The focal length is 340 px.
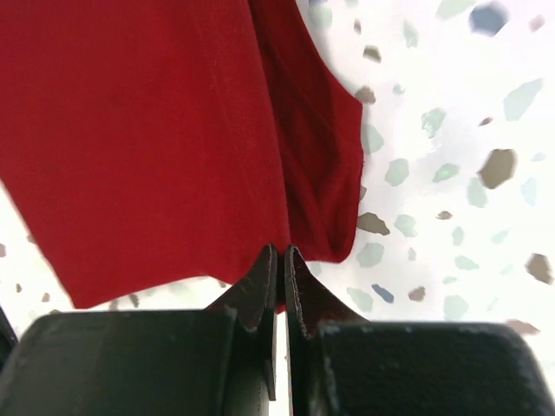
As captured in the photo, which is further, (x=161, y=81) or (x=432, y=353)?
(x=161, y=81)

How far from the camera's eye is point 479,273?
0.633 feet

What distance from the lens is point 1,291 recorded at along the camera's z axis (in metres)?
0.300

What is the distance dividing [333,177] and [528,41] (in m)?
0.109

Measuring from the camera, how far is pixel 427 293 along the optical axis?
204 millimetres

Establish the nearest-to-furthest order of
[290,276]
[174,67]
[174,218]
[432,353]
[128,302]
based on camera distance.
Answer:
[432,353]
[290,276]
[174,67]
[174,218]
[128,302]

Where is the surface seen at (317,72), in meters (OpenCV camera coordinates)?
(0.017, -0.073, 0.176)

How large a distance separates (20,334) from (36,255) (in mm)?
96

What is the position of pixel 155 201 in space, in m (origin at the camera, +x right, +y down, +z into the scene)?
(-0.086, -0.008, 0.226)

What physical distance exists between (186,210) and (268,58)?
10.7cm

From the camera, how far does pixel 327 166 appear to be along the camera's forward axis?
18.8cm

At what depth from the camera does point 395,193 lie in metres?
0.191

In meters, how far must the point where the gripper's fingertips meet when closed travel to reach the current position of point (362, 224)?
0.071

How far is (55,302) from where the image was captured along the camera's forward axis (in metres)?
0.287

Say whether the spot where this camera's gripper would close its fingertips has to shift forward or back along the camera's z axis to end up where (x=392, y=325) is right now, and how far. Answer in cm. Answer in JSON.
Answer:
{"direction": "back", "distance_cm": 11.6}

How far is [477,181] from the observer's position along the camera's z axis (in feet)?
0.585

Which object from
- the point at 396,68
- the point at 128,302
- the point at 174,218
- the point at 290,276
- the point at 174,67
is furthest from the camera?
the point at 128,302

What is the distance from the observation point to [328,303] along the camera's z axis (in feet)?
0.278

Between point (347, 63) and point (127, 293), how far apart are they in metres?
0.221

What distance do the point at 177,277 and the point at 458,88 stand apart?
20.9cm

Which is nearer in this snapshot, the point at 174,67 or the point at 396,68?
the point at 396,68

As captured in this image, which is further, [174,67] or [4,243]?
[4,243]

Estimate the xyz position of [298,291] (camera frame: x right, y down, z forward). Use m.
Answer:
(0.004, 0.021, 0.093)

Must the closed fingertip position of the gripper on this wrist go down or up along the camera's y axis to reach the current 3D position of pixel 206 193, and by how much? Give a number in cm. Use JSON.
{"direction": "up", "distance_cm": 3.0}

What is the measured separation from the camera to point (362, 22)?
16.8 centimetres

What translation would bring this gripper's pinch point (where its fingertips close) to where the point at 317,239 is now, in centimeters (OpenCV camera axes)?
(2.1, -0.3, 4.7)

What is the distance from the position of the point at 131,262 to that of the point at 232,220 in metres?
0.093
